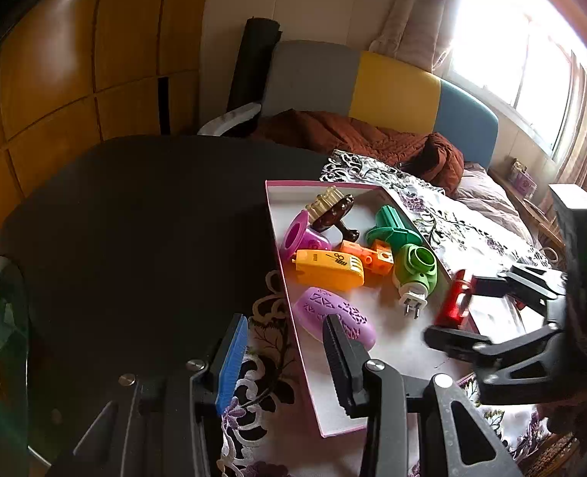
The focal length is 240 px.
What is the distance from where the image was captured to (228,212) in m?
0.304

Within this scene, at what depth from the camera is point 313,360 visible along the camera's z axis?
17.4cm

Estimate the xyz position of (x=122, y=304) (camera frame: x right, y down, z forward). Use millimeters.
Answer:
(-169, 62, 181)

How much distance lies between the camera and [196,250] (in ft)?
0.815

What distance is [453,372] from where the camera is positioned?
169 millimetres

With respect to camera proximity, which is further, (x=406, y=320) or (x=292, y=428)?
(x=406, y=320)

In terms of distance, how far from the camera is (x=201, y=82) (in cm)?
113.1

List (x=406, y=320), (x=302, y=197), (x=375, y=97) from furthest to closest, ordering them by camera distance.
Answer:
(x=375, y=97) > (x=302, y=197) > (x=406, y=320)

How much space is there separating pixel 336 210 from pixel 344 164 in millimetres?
253

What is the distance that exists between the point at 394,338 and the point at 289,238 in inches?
5.80

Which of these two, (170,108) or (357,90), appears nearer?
(357,90)

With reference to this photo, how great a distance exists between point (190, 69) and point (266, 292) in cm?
138.5

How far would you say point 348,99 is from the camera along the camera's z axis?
33.57 inches

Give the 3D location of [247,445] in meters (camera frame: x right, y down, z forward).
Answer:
(-0.032, 0.147, 0.117)

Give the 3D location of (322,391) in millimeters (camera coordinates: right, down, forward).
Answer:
(24, 118, 155)

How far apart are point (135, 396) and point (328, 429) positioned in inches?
5.77

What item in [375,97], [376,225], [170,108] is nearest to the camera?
[376,225]

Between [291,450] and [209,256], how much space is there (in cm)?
20.5

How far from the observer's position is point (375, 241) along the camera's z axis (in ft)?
0.882

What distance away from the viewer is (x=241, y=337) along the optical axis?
96 millimetres

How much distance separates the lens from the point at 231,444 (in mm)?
115

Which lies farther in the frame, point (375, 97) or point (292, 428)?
point (375, 97)
